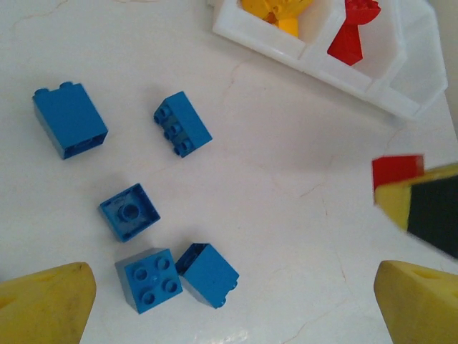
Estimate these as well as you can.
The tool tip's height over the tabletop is 148 mm.
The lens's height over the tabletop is 233 mm.
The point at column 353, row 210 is 0 mm above the tabletop.
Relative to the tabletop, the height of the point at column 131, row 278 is 38 mm.
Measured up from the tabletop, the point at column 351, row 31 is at 51 mm.
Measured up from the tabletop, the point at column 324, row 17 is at 68 mm.
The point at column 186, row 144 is 28 mm above the tabletop.
